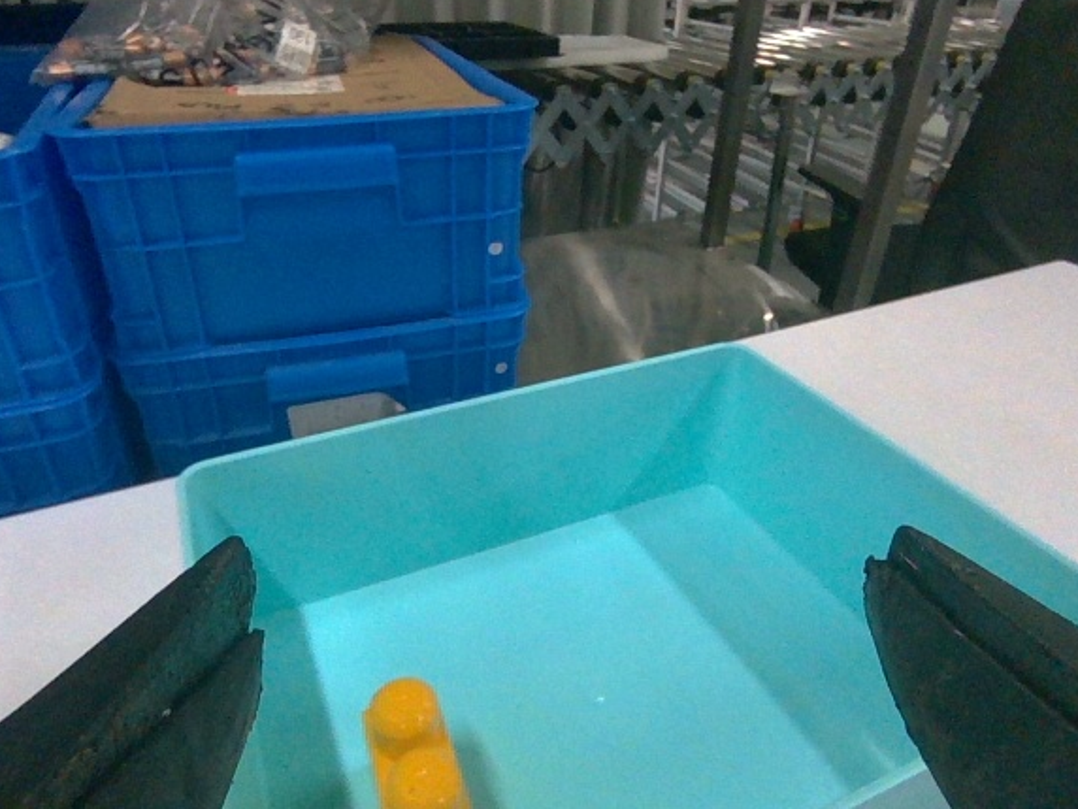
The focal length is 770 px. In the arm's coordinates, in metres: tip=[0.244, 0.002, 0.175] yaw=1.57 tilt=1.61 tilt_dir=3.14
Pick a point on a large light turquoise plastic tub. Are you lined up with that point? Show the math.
Large light turquoise plastic tub: pixel (613, 559)
Where the gripper would land if lowered vertically: below the picture
Offset right in the picture ≈ 0.055 m
Offset up in the picture ≈ 0.258 m
Picture right, in the arm's axes = (cos(yaw), sin(yaw)) = (cos(1.57), sin(1.57)) = (0.001, 1.000)
Picture up, in the arm's axes = (-sin(yaw), cos(yaw)) = (-1.000, 0.001)
Move = offset right × picture right + offset up × picture up = 0.055 × (0.001, 1.000) + 0.258 × (-1.000, 0.001) = (-0.258, 0.055) m
Target = tip + move = (0.244, 0.002) + (-0.258, 0.055) = (-0.014, 0.057) m
Length of the move = √((-0.258)² + 0.055²) = 0.264 m
Lined up (within 0.02 m)? 0.264 ≥ 0.02, so no
